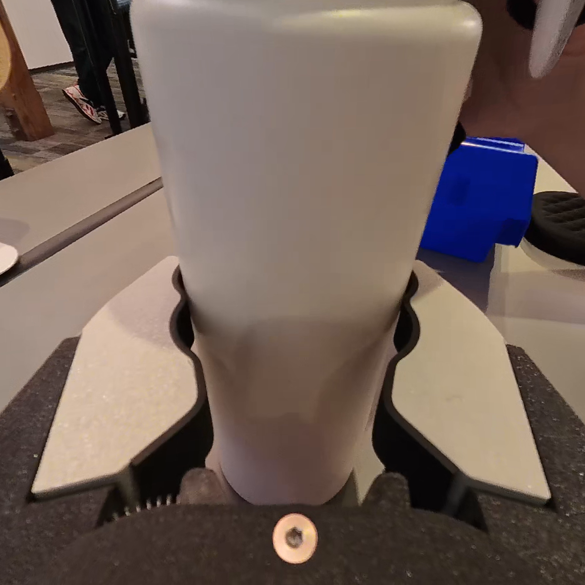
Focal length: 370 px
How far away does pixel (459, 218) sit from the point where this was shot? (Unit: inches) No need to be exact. About 12 inches
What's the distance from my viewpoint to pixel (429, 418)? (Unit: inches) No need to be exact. About 3 inches
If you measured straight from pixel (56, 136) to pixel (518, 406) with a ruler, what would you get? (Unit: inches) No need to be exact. About 130 inches
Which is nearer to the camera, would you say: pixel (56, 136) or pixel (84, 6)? Pixel (84, 6)
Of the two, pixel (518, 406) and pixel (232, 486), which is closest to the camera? Pixel (518, 406)
